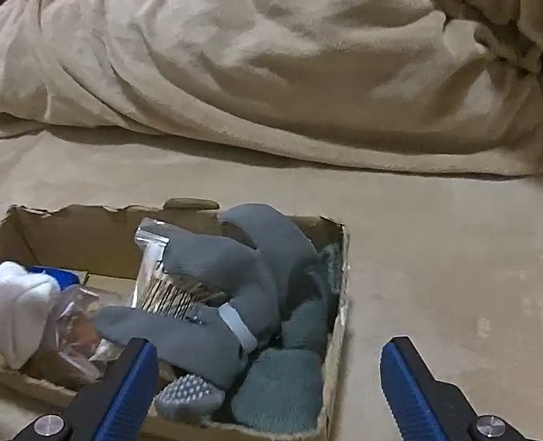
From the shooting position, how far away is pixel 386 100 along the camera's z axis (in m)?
0.322

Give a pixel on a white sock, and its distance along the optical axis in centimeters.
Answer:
(17,304), 20.2 centimeters

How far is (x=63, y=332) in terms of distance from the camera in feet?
0.698

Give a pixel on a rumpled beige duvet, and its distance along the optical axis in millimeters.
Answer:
[343,16], 291 millimeters

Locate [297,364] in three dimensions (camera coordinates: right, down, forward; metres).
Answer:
(0.013, 0.071, 0.196)

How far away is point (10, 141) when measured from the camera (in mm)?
503

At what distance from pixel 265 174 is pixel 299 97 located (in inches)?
3.02

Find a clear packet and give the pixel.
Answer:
[168,284]

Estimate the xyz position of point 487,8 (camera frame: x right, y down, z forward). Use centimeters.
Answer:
(19.5, -19.4, 30.3)

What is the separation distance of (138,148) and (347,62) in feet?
0.797

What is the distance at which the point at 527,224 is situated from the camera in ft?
0.977

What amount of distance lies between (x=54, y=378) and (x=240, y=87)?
27.7cm

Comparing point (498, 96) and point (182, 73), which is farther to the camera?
point (182, 73)

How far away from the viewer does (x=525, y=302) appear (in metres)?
0.247

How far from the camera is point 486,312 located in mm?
247

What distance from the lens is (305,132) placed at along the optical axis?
0.364 m

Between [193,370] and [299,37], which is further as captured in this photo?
[299,37]

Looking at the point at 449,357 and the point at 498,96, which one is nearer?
the point at 449,357

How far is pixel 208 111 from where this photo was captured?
378 mm

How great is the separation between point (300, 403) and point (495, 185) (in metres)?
0.269
